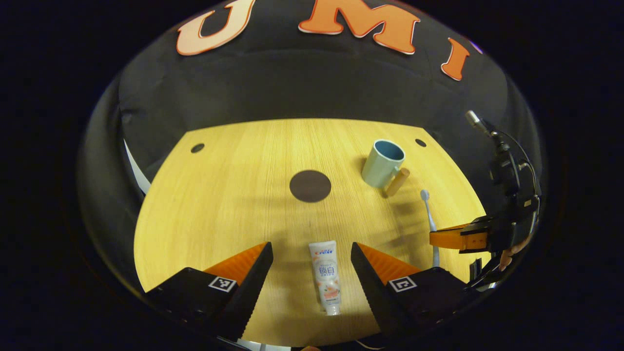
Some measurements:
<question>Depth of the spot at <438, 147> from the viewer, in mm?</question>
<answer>521 mm</answer>
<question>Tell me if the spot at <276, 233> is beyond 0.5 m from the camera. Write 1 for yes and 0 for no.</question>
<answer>0</answer>
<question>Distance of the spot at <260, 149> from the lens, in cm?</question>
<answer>41.1 cm</answer>
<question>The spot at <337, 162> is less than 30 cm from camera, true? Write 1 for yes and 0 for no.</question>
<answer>0</answer>
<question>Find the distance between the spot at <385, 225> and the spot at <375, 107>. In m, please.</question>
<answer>0.472 m</answer>
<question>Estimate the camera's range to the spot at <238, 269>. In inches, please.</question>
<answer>3.5 in</answer>
